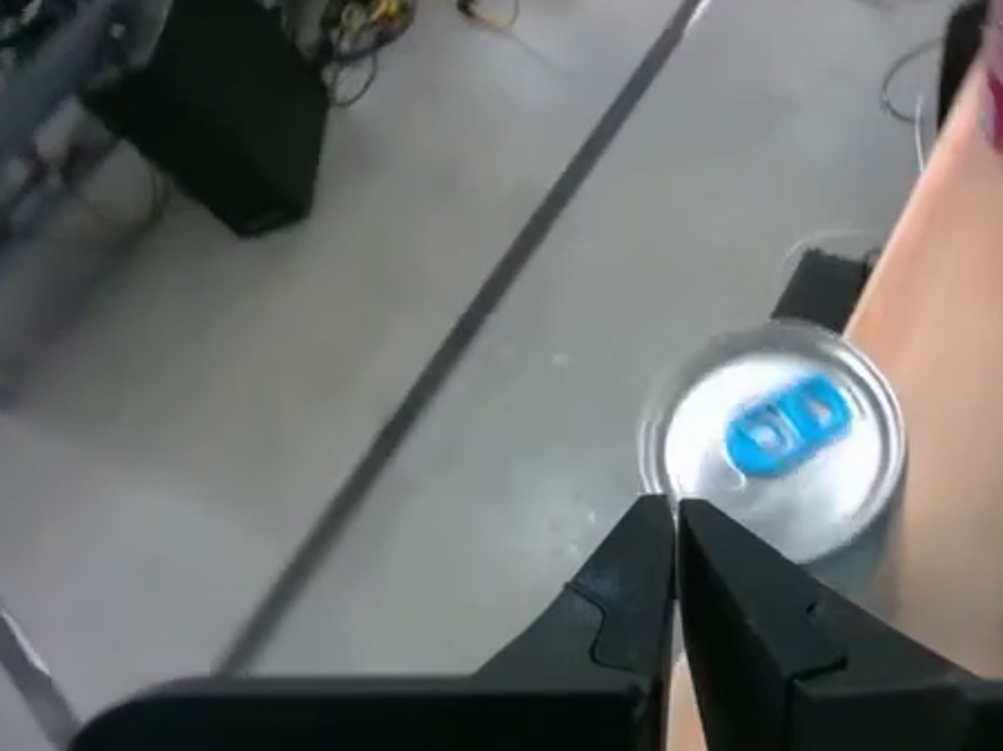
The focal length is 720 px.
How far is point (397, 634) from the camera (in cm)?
138.9
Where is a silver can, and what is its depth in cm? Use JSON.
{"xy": [772, 426], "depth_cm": 14.1}
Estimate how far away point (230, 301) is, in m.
2.02
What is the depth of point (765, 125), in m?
1.67
